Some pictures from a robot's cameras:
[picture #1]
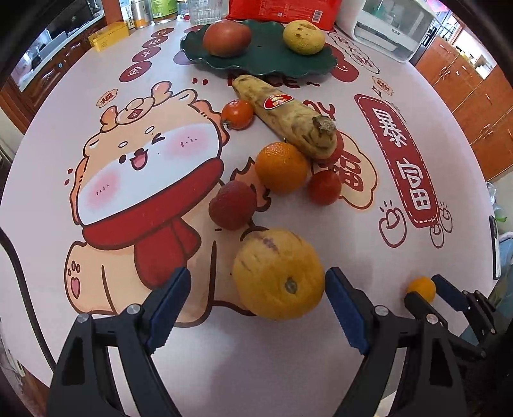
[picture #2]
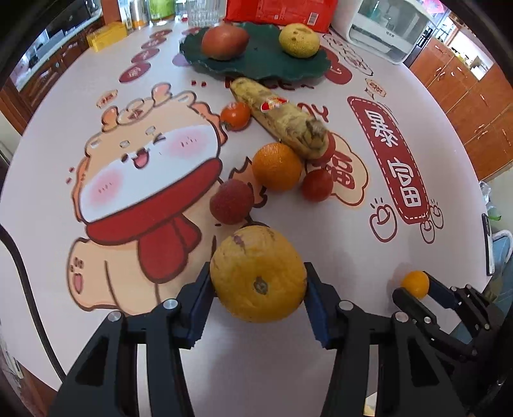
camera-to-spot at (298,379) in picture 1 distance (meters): 0.117
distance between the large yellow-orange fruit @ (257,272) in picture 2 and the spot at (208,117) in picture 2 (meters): 0.172
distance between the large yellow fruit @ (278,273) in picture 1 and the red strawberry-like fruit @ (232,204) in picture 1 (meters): 0.056
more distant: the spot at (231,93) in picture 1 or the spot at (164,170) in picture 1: spot at (231,93) in picture 1
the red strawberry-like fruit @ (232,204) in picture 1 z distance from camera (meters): 0.125
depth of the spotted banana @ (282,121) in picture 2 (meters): 0.141
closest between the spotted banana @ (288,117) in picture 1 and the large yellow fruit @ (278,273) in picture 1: large yellow fruit
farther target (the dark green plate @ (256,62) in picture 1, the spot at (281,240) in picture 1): dark green plate @ (256,62) in picture 1
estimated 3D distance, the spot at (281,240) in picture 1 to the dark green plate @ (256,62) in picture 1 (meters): 0.250
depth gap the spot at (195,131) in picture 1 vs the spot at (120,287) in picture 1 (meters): 0.047
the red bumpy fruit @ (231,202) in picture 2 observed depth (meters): 0.134
